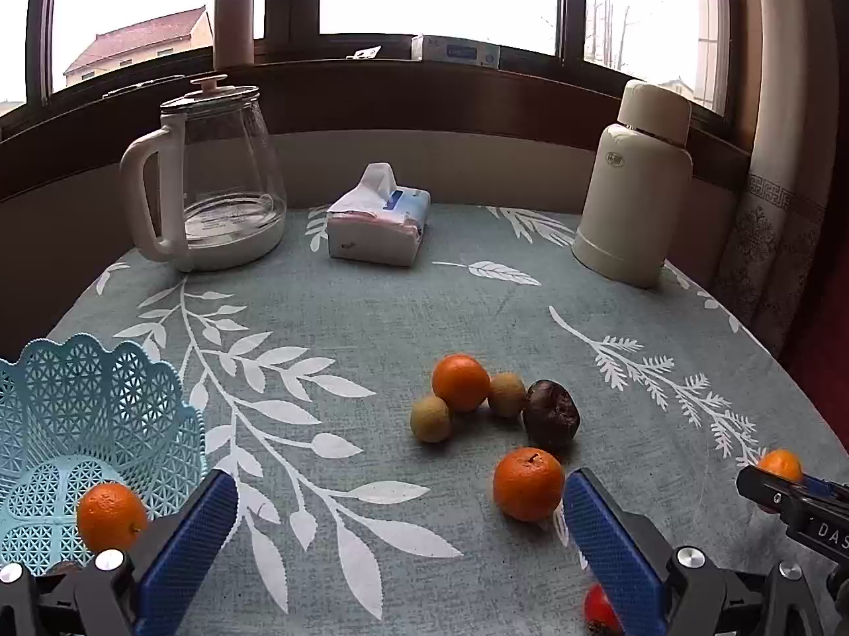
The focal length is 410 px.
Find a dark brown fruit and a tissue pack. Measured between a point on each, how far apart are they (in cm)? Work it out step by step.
Dark brown fruit: at (550, 414), depth: about 23.0 cm
Tissue pack: at (376, 223), depth: about 39.2 cm
Offset in the image plane: about 20.2 cm
Depth offset = 39.2 - 23.0 = 16.2 cm
Total distance = sqrt(offset in the image plane^2 + depth offset^2) = sqrt(20.2^2 + 16.2^2) = 25.9 cm
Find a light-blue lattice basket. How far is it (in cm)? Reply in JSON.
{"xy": [112, 408], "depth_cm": 21.5}
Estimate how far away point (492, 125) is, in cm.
56.9
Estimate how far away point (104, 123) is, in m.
0.435
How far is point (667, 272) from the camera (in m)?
0.474
